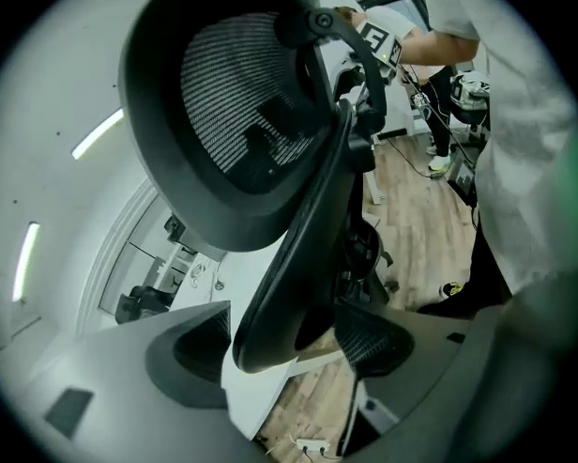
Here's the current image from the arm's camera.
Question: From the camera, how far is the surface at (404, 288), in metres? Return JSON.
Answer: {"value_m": 0.753}

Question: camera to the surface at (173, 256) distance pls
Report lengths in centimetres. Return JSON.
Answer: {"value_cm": 239.4}

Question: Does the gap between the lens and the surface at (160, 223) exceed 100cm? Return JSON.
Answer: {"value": true}

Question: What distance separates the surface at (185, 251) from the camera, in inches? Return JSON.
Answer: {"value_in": 104.6}

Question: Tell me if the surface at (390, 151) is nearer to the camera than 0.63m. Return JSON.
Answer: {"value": false}

